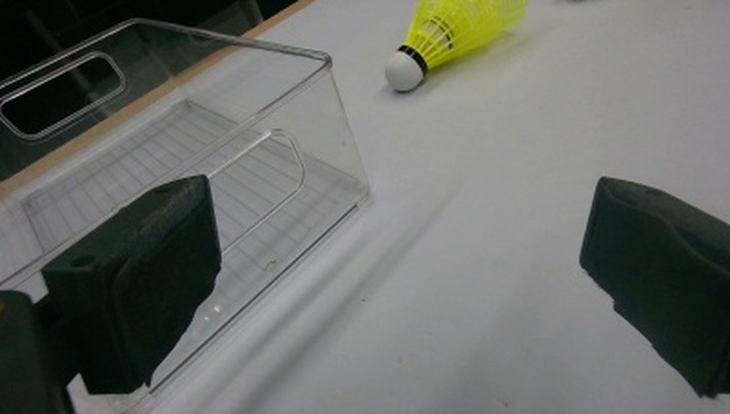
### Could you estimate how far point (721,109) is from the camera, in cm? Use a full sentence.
The distance between the lens and point (721,109) is 19 cm.

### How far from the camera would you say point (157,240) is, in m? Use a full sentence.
Looking through the camera, point (157,240) is about 0.07 m away.

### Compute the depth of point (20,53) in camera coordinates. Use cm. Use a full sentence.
The distance from the camera to point (20,53) is 125 cm.

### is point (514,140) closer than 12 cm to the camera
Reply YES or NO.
NO.

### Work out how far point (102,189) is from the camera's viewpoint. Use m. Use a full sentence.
The distance between the lens and point (102,189) is 0.30 m.

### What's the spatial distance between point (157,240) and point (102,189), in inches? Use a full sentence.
Taking depth into account, point (157,240) and point (102,189) are 11 in apart.

